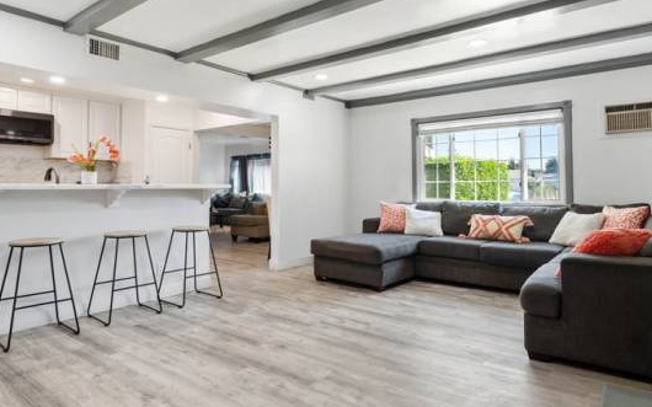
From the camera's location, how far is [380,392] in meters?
2.19

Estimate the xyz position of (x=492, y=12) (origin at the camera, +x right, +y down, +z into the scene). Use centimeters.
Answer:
(129, -148, 342)

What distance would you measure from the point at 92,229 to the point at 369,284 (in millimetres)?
2637

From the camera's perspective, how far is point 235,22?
3545 mm

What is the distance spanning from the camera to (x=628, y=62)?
15.2 feet

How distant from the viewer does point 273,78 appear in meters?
5.03

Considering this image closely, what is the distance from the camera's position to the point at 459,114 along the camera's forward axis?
5.76 metres

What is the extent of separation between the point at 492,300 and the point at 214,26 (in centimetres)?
345

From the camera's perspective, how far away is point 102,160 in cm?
600

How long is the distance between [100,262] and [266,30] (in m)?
2.41

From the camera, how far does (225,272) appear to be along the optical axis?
5.45 meters

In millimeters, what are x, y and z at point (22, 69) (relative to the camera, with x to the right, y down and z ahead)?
(-2303, -1015, 3265)

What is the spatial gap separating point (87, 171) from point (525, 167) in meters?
4.83

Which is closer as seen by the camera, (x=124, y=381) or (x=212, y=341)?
(x=124, y=381)

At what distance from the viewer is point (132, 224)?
398 centimetres

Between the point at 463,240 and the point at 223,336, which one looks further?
the point at 463,240

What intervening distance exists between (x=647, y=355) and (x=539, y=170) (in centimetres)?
340

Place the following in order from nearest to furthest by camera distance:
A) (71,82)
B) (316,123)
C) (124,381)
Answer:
1. (124,381)
2. (71,82)
3. (316,123)

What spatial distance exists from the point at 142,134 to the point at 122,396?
193 inches

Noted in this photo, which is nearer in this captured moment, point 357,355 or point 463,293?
point 357,355

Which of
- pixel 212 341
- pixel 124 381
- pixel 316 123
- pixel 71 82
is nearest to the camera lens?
pixel 124 381

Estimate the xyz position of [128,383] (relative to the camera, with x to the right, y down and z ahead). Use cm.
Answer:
(-106, 96, 228)

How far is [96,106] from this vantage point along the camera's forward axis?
19.9 ft
